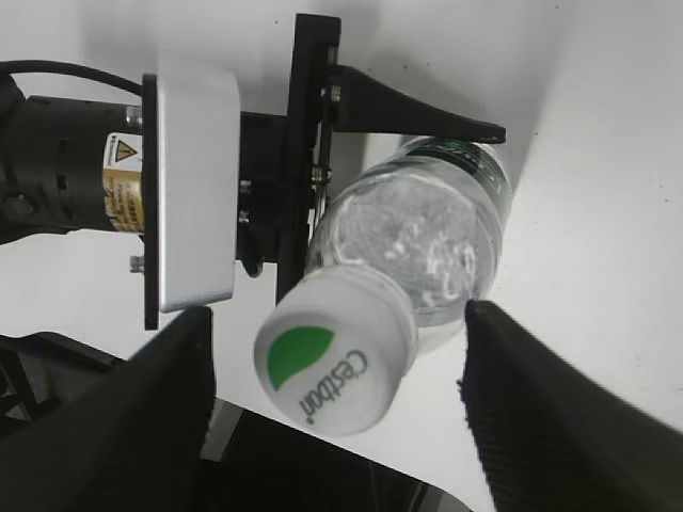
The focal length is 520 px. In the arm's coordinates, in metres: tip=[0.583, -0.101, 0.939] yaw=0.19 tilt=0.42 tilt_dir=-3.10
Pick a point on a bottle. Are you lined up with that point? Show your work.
Bottle: at (403, 248)
Going straight down, the gripper lands at: (338, 346)
Error right in the image ≈ 0.005 m
Error up in the image ≈ 0.013 m
Image right, in the arm's axes = (cos(yaw), sin(yaw)) = (cos(0.19), sin(0.19)) = (0.982, 0.189)
Image up, in the arm's axes = (-sin(yaw), cos(yaw)) = (-0.189, 0.982)
Move = error right × image right + error up × image up = 0.005 × (0.982, 0.189) + 0.013 × (-0.189, 0.982) = (0.002, 0.014) m
Target = tip + move = (0.583, -0.101) + (0.002, 0.014) = (0.585, -0.087) m
Length of the move = √(0.002² + 0.014²) = 0.014 m
Lined up (within 0.02 m)? 0.014 < 0.02, so yes
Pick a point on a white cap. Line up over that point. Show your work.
White cap: at (335, 349)
Going straight down, the gripper lands at: (338, 346)
Error right in the image ≈ 0.005 m
Error up in the image ≈ 0.010 m
Image right, in the arm's axes = (cos(yaw), sin(yaw)) = (cos(0.19), sin(0.19)) = (0.982, 0.189)
Image up, in the arm's axes = (-sin(yaw), cos(yaw)) = (-0.189, 0.982)
Move = error right × image right + error up × image up = 0.005 × (0.982, 0.189) + 0.010 × (-0.189, 0.982) = (0.003, 0.011) m
Target = tip + move = (0.583, -0.101) + (0.003, 0.011) = (0.586, -0.090) m
Length of the move = √(0.003² + 0.011²) = 0.011 m
Lined up before the move (within 0.02 m)? 0.011 < 0.02, so yes
